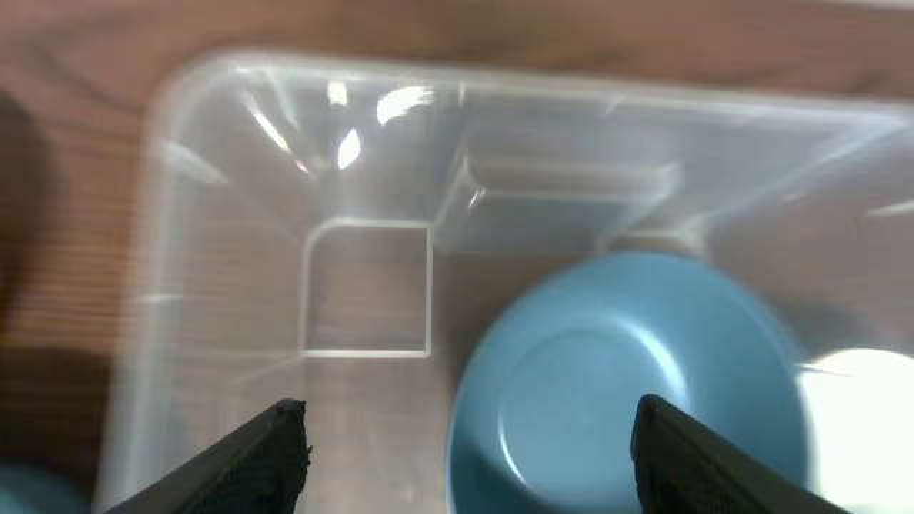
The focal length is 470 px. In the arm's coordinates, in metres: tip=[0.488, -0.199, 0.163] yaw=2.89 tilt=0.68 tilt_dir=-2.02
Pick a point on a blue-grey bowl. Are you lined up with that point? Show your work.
Blue-grey bowl: pixel (639, 326)
Spot straight below the gripper: (410, 381)
Error right in the picture ≈ 0.121 m
Error up in the picture ≈ 0.031 m
Picture right, in the arm's axes = (cos(yaw), sin(yaw)) = (cos(2.89), sin(2.89)) = (-0.969, 0.249)
Picture up, in the arm's axes = (-sin(yaw), cos(yaw)) = (-0.249, -0.969)
Move = error right × picture right + error up × picture up = 0.121 × (-0.969, 0.249) + 0.031 × (-0.249, -0.969) = (-0.125, 0.000) m
New position = tip + move = (0.488, -0.199) + (-0.125, 0.000) = (0.363, -0.199) m
Length of the move = √((-0.125)² + 0.000²) = 0.125 m
Lined up (within 0.02 m)? 0.125 ≥ 0.02, so no
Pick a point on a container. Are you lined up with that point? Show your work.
Container: pixel (373, 193)
Spot straight below the gripper: (410, 381)
Error right in the picture ≈ -0.024 m
Error up in the picture ≈ 0.092 m
Picture right, in the arm's axes = (cos(yaw), sin(yaw)) = (cos(2.89), sin(2.89)) = (-0.969, 0.249)
Picture up, in the arm's axes = (-sin(yaw), cos(yaw)) = (-0.249, -0.969)
Move = error right × picture right + error up × picture up = -0.024 × (-0.969, 0.249) + 0.092 × (-0.249, -0.969) = (0.000, -0.095) m
New position = tip + move = (0.488, -0.199) + (0.000, -0.095) = (0.488, -0.294) m
Length of the move = √(0.000² + (-0.095)²) = 0.095 m
Lined up (within 0.02 m)? 0.095 ≥ 0.02, so no
